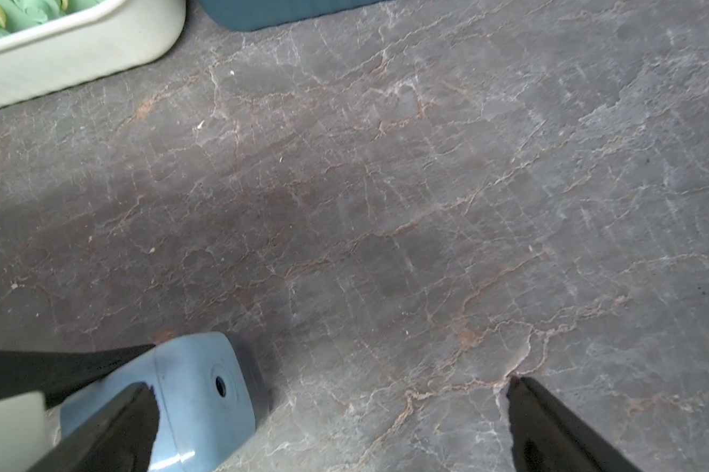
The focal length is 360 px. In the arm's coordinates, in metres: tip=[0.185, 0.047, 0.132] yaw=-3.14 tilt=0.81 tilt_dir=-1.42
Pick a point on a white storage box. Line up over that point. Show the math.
White storage box: pixel (102, 39)
Spot straight below the gripper: (362, 373)
Error right in the picture ≈ -0.185 m
Error up in the picture ≈ 0.211 m
Picture right, in the arm's axes = (cos(yaw), sin(yaw)) = (cos(-3.14), sin(-3.14)) = (-1.000, -0.002)
Picture up, in the arm's axes = (-sin(yaw), cos(yaw)) = (0.002, -1.000)
Move = error right · picture right + error up · picture up = -0.185 · (-1.000, -0.002) + 0.211 · (0.002, -1.000) = (0.185, -0.211) m
New position = tip + move = (0.185, 0.047) + (0.185, -0.211) = (0.370, -0.164) m
Length of the move = √(0.185² + (-0.211)²) = 0.281 m
Lined up before the move (within 0.02 m)? 0.281 ≥ 0.02, so no
